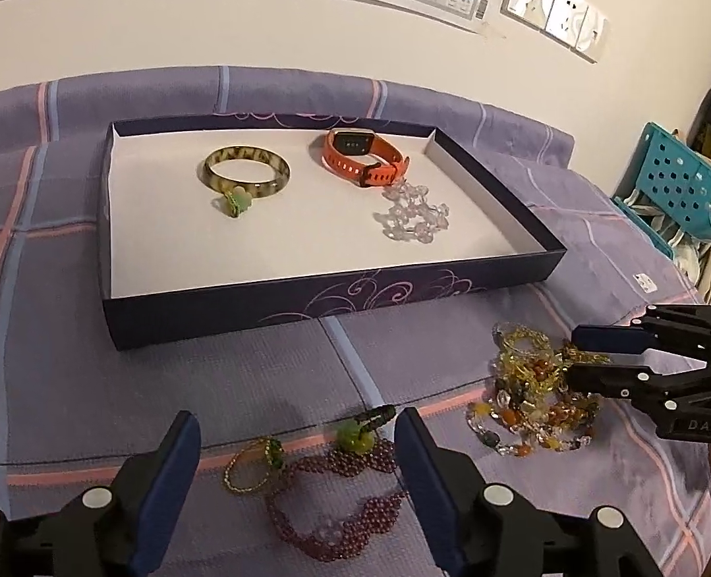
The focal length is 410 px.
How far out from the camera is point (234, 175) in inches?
10.55

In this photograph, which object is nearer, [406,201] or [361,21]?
[406,201]

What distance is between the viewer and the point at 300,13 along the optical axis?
332 mm

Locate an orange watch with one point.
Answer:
(364, 157)

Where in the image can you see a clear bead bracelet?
(410, 213)

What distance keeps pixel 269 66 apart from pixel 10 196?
10.73 inches

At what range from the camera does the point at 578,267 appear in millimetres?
331

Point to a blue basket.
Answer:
(675, 186)

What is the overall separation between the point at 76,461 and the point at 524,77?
64.4 cm

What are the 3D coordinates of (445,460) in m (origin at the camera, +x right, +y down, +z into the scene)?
(0.022, 0.040, 0.089)

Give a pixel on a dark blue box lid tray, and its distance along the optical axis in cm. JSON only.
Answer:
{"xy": [332, 303], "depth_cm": 19.5}

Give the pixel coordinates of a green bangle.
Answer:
(246, 172)

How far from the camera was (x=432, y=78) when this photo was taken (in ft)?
1.472

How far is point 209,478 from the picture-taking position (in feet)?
0.421

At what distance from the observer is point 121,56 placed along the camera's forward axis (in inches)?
11.07

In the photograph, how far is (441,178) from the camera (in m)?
0.363

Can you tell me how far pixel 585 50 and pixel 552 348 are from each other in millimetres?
555

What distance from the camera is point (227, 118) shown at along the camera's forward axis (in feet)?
0.928

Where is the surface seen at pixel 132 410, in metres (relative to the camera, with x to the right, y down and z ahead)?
(-0.086, 0.047, 0.136)

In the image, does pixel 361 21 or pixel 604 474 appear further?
pixel 361 21

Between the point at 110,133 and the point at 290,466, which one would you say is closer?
the point at 290,466

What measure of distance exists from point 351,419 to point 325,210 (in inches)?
5.95
